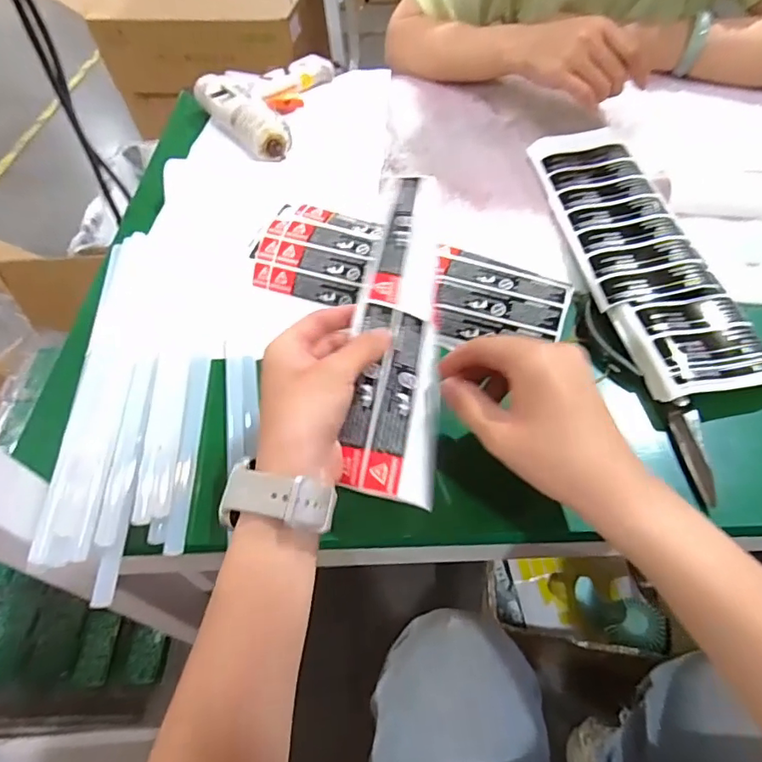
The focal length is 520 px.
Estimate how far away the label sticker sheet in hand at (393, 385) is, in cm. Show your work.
Endpoints: (402, 178), (383, 498)
Real span: about 21.9 cm
Span in pixels = sqrt((402 - 383)^2 + (498 - 178)^2) = 321 px
Depth = focal length * real span / span in pixels = 520 * 21.9 / 321 = 35.5 cm
